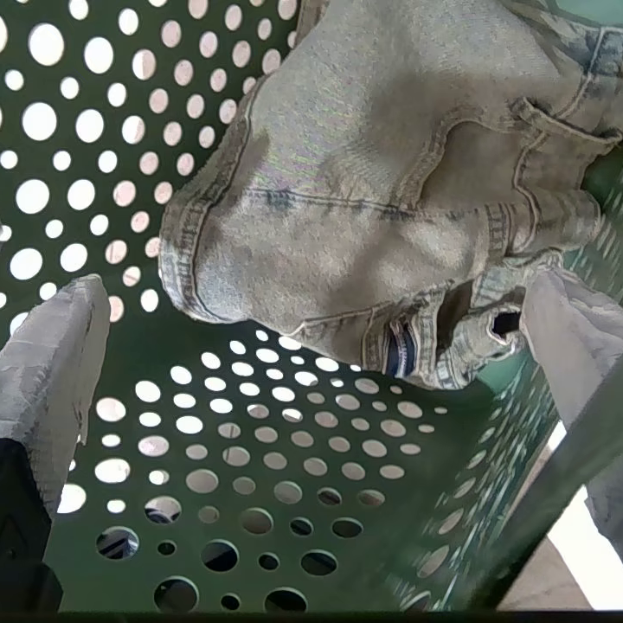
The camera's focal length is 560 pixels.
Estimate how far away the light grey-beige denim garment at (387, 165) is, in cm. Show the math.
Physical size: about 22.8 cm
Edge pixels: (235, 120), (597, 228)
Size in the image = sqrt((597 - 235)^2 + (228 - 120)^2) = 378 px
Distance from the camera = focal length * physical size / size in the image = 560 * 22.8 / 378 = 33.8 cm
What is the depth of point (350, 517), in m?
0.297
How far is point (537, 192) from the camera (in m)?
0.349
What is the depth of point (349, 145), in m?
0.323
